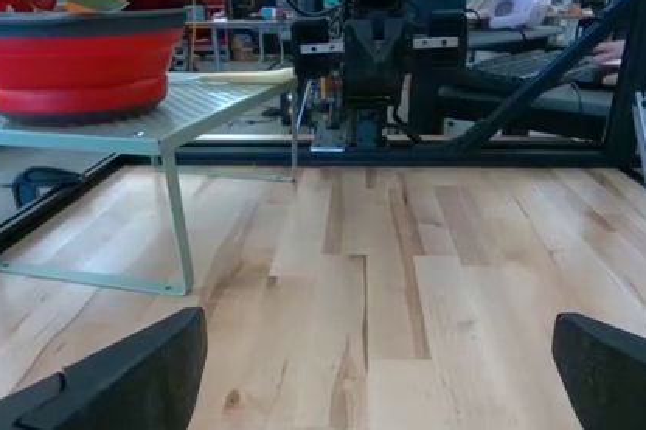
how far ahead of the gripper tips is the red bowl @ <69, 69> along its axis
I need it in inches. Reply in plain English.
12.6 inches in the pointing direction.
can u tell if the red bowl @ <69, 69> is left or right of gripper
Reply in plain English.
Hmm, left.
How far above or below the gripper's pointing line does the red bowl @ <69, 69> sit in the in-hand camera, in inches? Reply in plain English.
Offset is 2.0 inches up.
